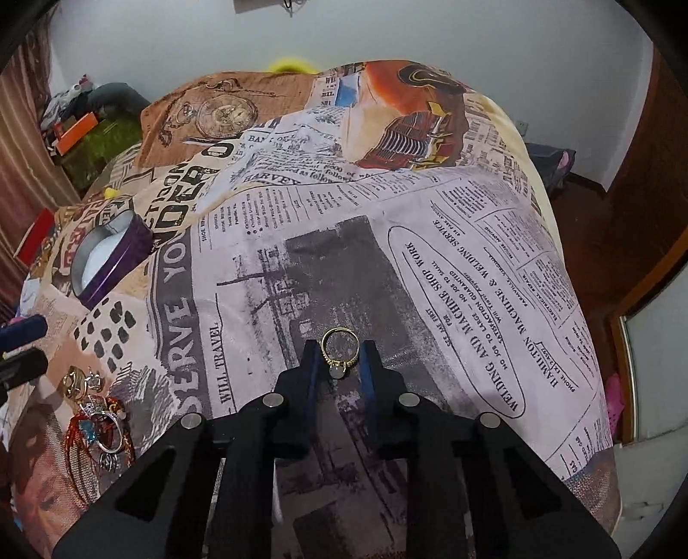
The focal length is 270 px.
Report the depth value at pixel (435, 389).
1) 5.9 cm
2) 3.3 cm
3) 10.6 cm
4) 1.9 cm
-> 3
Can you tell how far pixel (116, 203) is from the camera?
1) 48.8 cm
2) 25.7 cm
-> 2
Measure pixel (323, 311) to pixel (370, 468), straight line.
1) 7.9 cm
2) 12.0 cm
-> 1
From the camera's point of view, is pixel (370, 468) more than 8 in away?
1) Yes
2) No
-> 2
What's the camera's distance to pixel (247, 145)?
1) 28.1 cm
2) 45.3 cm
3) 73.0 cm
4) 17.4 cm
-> 1
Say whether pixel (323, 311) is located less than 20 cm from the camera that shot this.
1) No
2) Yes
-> 2
